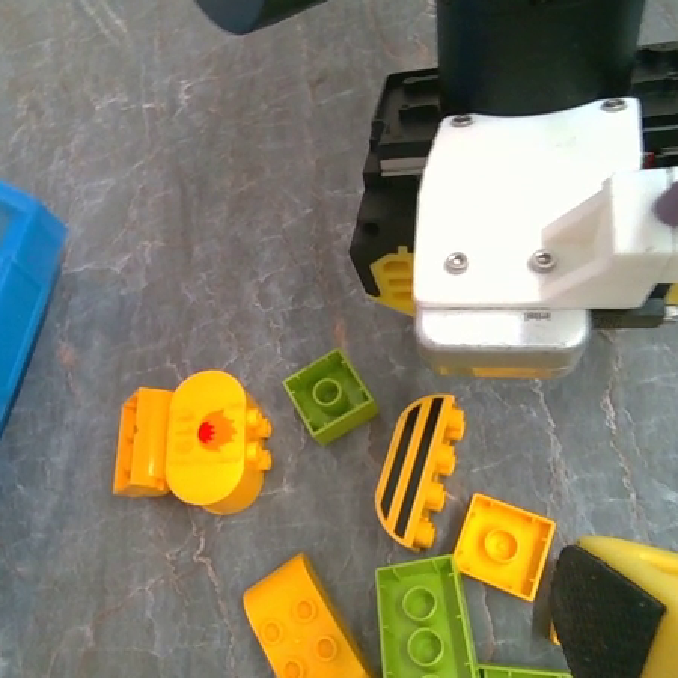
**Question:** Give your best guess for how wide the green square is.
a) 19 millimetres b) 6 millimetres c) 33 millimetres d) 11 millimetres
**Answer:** c

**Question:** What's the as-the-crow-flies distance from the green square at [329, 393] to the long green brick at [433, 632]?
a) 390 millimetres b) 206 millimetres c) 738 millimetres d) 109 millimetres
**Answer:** d

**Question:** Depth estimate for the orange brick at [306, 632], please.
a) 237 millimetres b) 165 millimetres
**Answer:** a

